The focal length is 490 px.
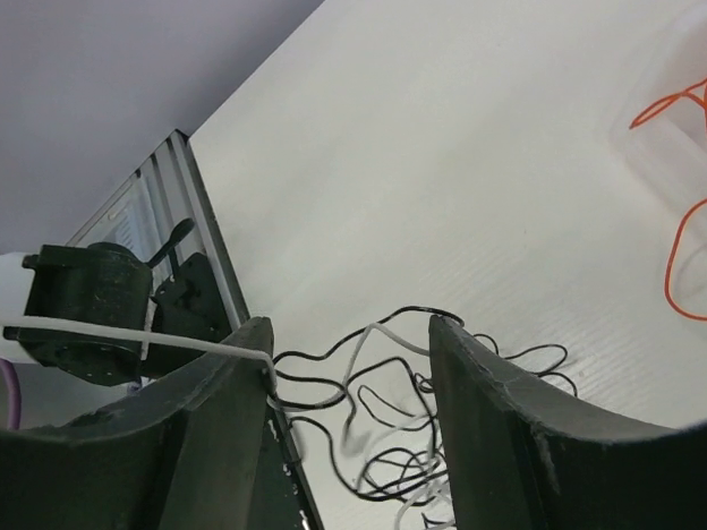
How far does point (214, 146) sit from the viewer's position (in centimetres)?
54.6

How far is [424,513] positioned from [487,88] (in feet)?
0.966

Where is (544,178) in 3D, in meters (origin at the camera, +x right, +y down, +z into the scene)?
(0.123, -0.056, 0.314)

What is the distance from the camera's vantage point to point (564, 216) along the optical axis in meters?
0.298

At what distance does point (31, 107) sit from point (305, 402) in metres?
0.452

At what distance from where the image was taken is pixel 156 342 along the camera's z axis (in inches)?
13.28

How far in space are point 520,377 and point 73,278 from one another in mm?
306

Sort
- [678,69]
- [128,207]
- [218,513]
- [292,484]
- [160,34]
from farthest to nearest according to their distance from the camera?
[128,207] → [160,34] → [292,484] → [678,69] → [218,513]

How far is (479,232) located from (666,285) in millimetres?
113

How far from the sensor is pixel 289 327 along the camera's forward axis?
38.9 cm

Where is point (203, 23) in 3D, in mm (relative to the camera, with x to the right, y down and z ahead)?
(-166, -267, 539)

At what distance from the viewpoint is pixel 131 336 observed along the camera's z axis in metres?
0.319

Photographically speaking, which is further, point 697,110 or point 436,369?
point 697,110

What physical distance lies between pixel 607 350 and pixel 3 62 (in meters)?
0.596

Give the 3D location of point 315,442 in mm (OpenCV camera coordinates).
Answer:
(-26, 123, 337)

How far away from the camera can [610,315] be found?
264mm

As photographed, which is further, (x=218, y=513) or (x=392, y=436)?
(x=392, y=436)

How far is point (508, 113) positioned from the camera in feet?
1.140

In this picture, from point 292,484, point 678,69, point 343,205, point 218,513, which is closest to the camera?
point 218,513

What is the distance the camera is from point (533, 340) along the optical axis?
28.2cm

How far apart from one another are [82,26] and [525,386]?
57.5 centimetres

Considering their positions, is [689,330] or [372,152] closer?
[689,330]

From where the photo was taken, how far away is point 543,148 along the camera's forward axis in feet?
1.059
